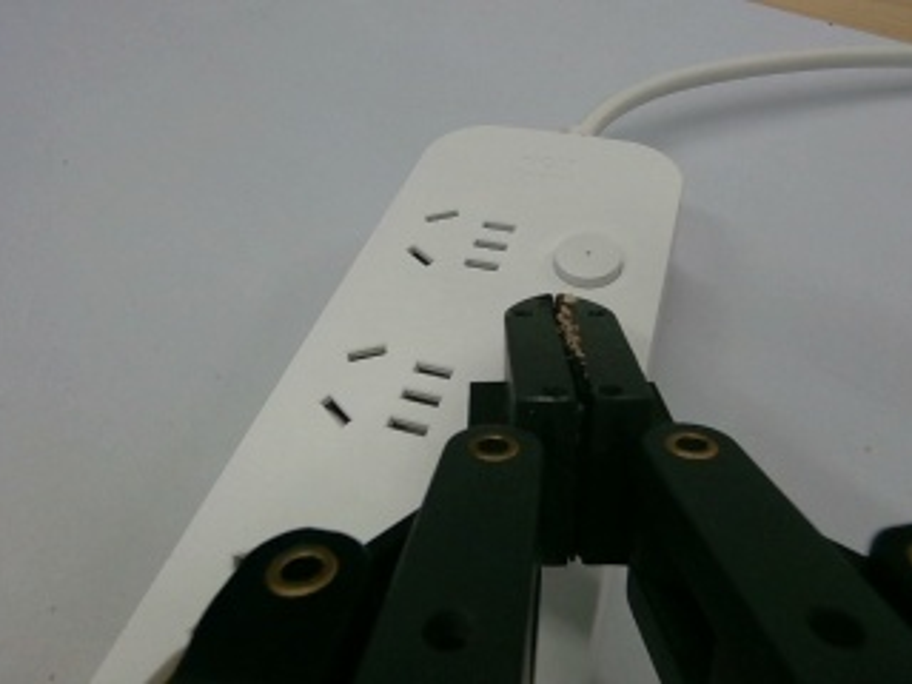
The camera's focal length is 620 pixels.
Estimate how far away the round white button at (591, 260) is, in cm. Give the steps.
Real span ≈ 1.4 cm
Opposite edges: (554, 260), (622, 260)
Span in pixels = 622 - 554 = 68 px
Distance from the camera = focal length · real span / span in pixels = 620 · 1.4 / 68 = 12.8 cm
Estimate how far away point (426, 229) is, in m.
0.142
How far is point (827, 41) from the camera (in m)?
0.249
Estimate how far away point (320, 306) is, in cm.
17.3
